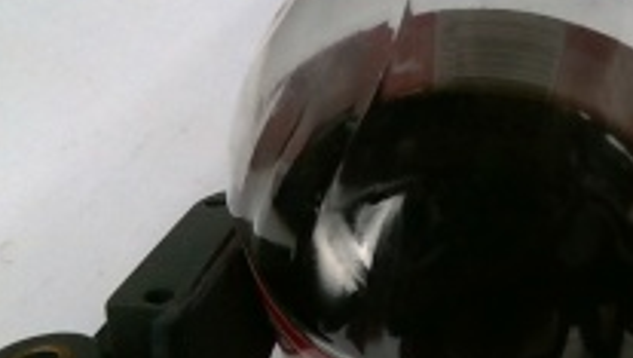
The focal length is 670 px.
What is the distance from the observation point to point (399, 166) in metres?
0.066

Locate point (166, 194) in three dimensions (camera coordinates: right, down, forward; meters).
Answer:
(-0.052, 0.006, 0.252)

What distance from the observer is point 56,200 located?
25.3 centimetres

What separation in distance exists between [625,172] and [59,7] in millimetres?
302

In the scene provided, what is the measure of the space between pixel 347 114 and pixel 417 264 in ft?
0.056

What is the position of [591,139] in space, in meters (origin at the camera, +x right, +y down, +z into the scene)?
(0.027, -0.004, 0.061)

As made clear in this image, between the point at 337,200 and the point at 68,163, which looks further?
the point at 68,163

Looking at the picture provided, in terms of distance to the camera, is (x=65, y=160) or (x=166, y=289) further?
(x=65, y=160)

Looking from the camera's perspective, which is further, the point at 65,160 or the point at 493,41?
the point at 65,160

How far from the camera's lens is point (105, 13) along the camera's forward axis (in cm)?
31.5

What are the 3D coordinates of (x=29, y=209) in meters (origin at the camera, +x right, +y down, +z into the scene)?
(-0.098, 0.011, 0.251)

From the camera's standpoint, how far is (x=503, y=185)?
6.3 centimetres

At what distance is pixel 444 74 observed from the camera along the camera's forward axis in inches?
2.53

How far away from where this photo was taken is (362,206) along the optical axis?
0.068 m

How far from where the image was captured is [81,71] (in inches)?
11.53

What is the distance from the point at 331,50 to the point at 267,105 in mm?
12

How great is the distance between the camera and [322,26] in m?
0.074

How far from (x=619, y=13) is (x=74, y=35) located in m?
0.283

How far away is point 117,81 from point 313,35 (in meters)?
0.228

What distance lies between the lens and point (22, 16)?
0.315 meters
